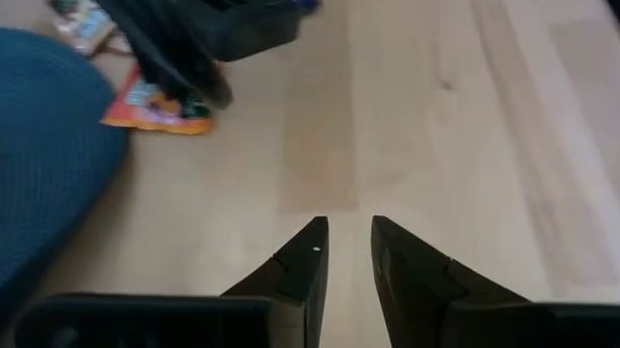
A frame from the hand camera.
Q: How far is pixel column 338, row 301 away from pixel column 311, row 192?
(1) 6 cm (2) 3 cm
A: (1)
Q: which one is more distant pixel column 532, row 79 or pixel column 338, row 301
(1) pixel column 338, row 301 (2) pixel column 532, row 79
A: (2)
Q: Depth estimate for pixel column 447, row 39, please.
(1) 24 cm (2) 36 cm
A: (1)
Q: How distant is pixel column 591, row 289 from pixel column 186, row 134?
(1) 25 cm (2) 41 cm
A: (1)
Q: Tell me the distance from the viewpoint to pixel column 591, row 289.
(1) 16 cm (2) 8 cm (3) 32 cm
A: (1)
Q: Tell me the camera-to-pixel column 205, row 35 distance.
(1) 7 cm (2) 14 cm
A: (2)
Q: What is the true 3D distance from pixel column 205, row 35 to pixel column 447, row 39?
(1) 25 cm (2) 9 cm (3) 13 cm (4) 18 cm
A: (4)
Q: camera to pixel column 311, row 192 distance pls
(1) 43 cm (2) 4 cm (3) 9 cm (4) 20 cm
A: (4)
